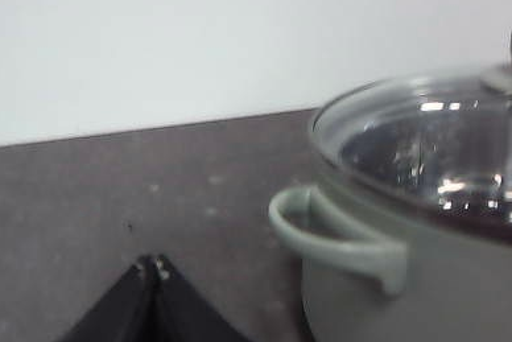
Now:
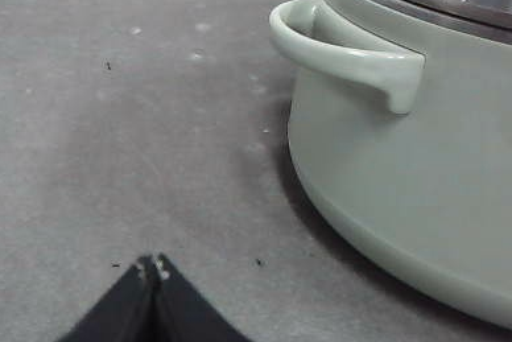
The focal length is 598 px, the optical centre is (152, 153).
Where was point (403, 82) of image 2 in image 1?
[391, 269]
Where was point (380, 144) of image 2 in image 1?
[382, 320]
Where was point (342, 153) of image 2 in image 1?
[351, 325]
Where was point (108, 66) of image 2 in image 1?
[130, 227]
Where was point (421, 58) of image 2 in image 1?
[405, 248]
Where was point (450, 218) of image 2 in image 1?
out of view
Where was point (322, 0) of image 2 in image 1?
[315, 186]
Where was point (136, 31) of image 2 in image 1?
[155, 188]
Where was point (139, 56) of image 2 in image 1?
[158, 215]
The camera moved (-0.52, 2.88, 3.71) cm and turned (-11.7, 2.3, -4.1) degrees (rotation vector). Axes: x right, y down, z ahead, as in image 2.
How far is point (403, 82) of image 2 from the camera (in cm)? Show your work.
In image 1: (391, 269)
Lens distortion: small
Corrected for the turn = (391, 269) rotated by (11.7, -2.3, 4.1) degrees = (355, 160)
Disparity in y = 160 - 82 = 78 px
Pixels from centre = 160 - 153 = 7 px
Depth = (focal length × move down - pixels from centre × move ahead) / disparity = (598 × 2.88 - 7 × 3.71) / 78 = (1722.24 - 25.97) / 78 = 1696.27 / 78 = 21.7 cm
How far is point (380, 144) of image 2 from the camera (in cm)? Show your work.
In image 1: (382, 320)
Lens distortion: small
Corrected for the turn = (382, 320) rotated by (11.7, -2.3, 4.1) degrees = (339, 207)
Disparity in y = 207 - 144 = 63 px
Pixels from centre = 207 - 153 = 54 px
Depth = (focal length × move down - pixels from centre × move ahead) / disparity = (598 × 2.88 - 54 × 3.71) / 63 = (1722.24 - 200.34) / 63 = 1521.9 / 63 = 24.2 cm
